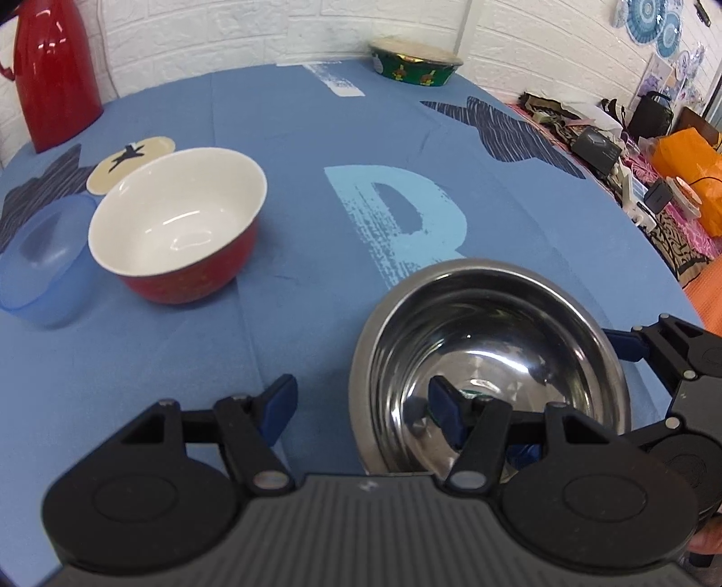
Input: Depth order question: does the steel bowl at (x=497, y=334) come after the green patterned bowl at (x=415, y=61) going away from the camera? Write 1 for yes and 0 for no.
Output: 0
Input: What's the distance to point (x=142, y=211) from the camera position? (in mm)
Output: 174 mm
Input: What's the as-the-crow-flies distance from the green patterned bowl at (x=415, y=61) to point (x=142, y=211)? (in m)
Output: 0.437 m
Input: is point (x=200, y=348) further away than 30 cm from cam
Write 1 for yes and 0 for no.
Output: 0
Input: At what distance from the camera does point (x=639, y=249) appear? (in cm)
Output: 29.6 cm
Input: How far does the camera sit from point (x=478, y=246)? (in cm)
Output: 24.5 cm
